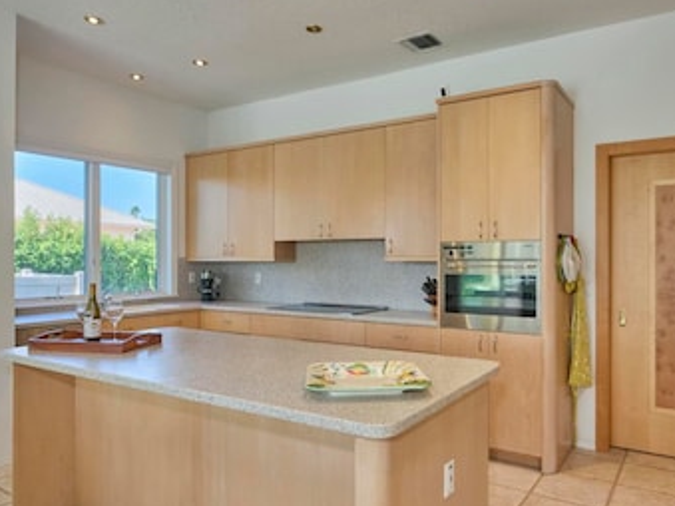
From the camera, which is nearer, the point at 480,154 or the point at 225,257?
the point at 480,154

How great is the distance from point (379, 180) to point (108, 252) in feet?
8.40

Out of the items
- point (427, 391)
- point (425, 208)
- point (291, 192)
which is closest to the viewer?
point (427, 391)

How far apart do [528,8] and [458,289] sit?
6.02 ft

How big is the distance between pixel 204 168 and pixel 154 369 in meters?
3.65

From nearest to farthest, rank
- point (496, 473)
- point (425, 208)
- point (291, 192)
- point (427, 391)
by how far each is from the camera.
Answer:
1. point (427, 391)
2. point (496, 473)
3. point (425, 208)
4. point (291, 192)

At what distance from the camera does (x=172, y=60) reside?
427 cm

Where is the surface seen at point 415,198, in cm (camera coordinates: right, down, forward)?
(61, -41, 397)

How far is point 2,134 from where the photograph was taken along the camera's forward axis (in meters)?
3.48

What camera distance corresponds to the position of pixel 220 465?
208 cm

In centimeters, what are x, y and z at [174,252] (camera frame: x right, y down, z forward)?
(-163, 0, 543)

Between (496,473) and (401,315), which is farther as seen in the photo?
(401,315)

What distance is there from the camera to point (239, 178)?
16.6ft

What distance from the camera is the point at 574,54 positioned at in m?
3.57

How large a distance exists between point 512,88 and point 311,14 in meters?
1.37

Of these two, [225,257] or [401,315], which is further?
[225,257]

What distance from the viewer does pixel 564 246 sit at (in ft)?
10.8

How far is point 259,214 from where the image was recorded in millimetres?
4920

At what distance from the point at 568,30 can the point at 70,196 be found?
4.12 m

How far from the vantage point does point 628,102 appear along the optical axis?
337 cm

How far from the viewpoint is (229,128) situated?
5.58m

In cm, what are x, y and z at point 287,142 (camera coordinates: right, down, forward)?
(-42, -97, 474)

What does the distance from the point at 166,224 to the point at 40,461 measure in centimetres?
313
